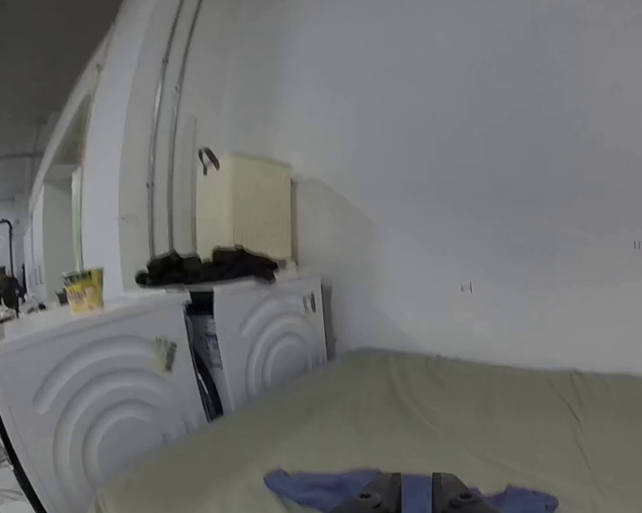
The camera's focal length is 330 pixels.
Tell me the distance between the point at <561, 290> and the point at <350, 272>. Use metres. 0.878 metres.
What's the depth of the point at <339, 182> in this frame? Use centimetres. 151.5 centimetres.
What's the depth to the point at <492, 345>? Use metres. 1.102 metres.
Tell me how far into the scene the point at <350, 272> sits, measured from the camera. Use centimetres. 148.6 centimetres.
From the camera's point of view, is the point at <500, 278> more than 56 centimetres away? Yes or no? Yes.
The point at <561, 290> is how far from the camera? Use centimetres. 95.0 centimetres.
